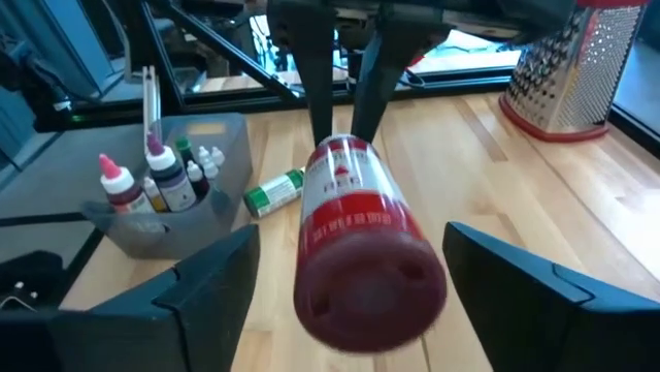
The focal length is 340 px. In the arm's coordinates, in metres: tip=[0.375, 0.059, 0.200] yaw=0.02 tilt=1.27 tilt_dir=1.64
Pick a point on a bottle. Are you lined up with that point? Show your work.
Bottle: pixel (355, 248)
Where the gripper would land if lowered straight down: below the picture
Error right in the picture: about -0.001 m
Error up in the picture: about -0.027 m (measured in the arm's xy plane; from this camera angle, the point appears above the landing spot)
Picture right, in the arm's axes = (cos(yaw), sin(yaw)) = (cos(0.02), sin(0.02)) = (1.000, 0.020)
Picture up, in the arm's axes = (-sin(yaw), cos(yaw)) = (-0.020, 1.000)
Move = error right * picture right + error up * picture up = -0.001 * (1.000, 0.020) + (-0.027) * (-0.020, 1.000) = (0.000, -0.027) m
Goal = tip + move = (0.375, 0.059) + (0.000, -0.027) = (0.375, 0.032) m
Length of the move = sqrt(0.000^2 + (-0.027)^2) = 0.027 m
Lined up (within 0.02 m)? 0.027 >= 0.02, so no
